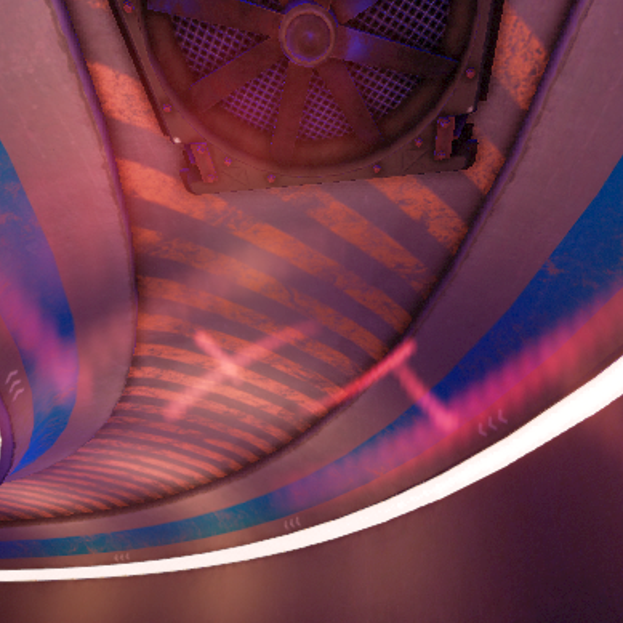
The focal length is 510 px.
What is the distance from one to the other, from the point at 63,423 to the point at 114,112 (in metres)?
12.9

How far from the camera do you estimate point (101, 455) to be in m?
26.2

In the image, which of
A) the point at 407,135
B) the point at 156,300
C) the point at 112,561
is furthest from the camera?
the point at 112,561

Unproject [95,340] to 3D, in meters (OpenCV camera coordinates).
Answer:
(-6.23, 0.90, 14.72)

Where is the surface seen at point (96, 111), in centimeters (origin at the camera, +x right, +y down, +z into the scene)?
(-391, -357, 984)

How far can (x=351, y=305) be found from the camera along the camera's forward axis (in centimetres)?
1553

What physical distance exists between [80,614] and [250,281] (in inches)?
1278

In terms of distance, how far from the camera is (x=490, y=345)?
14.0 meters

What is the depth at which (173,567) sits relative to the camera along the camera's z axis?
32.3m

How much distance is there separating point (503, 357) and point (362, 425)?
23.4 ft

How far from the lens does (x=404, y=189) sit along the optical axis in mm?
12067

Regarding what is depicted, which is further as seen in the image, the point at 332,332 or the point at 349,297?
the point at 332,332

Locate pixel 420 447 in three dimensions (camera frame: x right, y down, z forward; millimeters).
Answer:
(3955, 5012, 18165)

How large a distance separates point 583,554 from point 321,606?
48.2ft

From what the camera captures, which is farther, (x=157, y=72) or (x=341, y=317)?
(x=341, y=317)

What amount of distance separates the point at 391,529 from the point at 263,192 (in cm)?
1427

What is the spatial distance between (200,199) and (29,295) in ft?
15.0

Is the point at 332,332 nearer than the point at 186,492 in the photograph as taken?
Yes

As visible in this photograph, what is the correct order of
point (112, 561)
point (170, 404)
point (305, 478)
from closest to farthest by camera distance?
point (170, 404) < point (305, 478) < point (112, 561)

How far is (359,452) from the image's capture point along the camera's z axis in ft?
68.1

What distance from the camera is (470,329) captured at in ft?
46.0

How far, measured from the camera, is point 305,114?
10146 mm

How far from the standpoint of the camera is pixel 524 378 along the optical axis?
44.6ft
